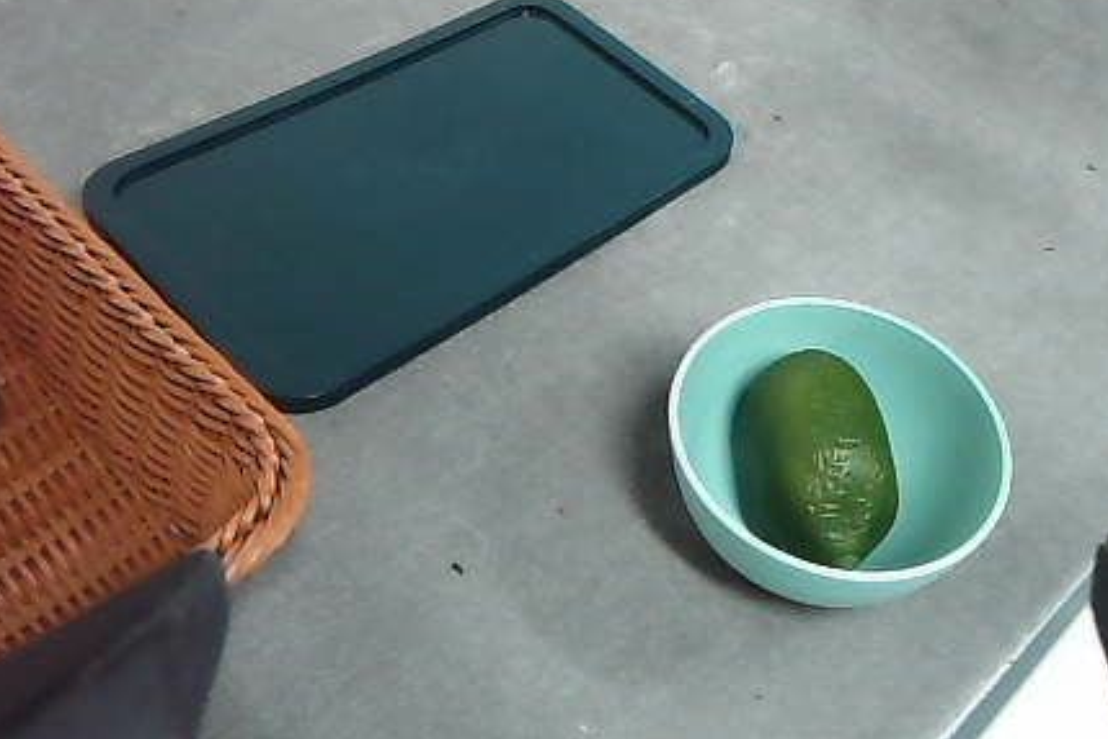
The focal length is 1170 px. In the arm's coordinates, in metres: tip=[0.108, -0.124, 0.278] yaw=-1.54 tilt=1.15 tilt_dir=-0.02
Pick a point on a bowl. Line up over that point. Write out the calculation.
Bowl: pixel (959, 422)
Going straight down, the gripper lands: below the image
Offset right in the image ≈ 0.131 m
Offset up in the image ≈ 0.209 m
Image right, in the arm's axes = (cos(yaw), sin(yaw)) = (cos(-1.54), sin(-1.54)) = (0.031, -1.000)
Image up, in the arm's axes = (-sin(yaw), cos(yaw)) = (1.000, 0.031)
Move = offset right × image right + offset up × image up = 0.131 × (0.031, -1.000) + 0.209 × (1.000, 0.031) = (0.213, -0.125) m
Goal = tip + move = (0.108, -0.124) + (0.213, -0.125) = (0.321, -0.249) m
Distance to move = √(0.213² + (-0.125)²) = 0.247 m
Lined up already (within 0.02 m)? 0.247 ≥ 0.02, so no
